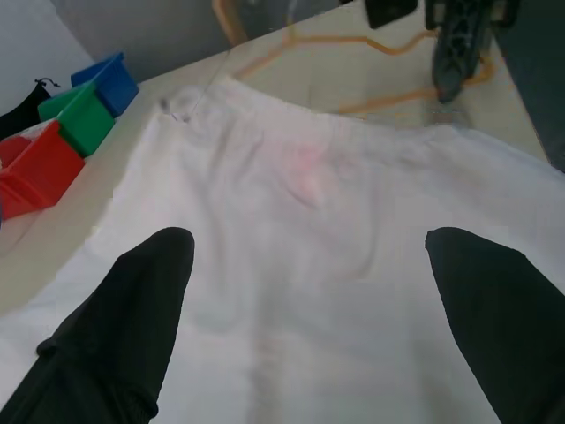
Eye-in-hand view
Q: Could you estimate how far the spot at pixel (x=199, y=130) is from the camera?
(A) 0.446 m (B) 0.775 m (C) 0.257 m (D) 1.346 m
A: A
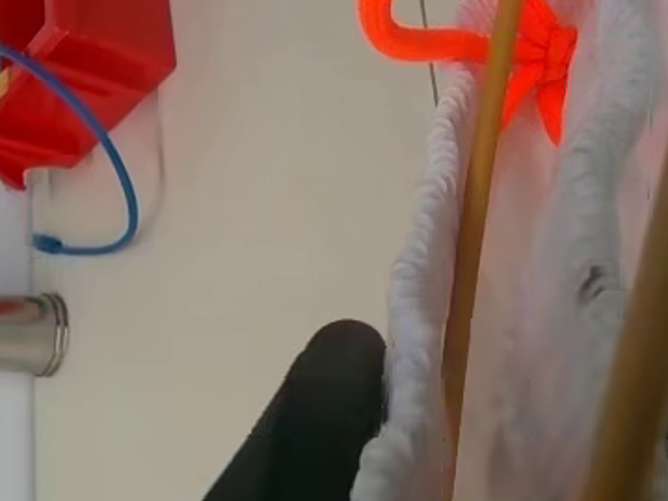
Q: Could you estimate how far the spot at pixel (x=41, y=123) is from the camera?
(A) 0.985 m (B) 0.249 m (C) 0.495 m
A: C
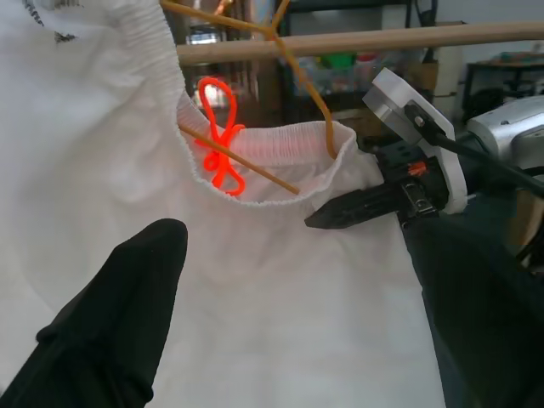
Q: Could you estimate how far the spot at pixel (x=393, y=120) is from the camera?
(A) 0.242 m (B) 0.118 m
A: A
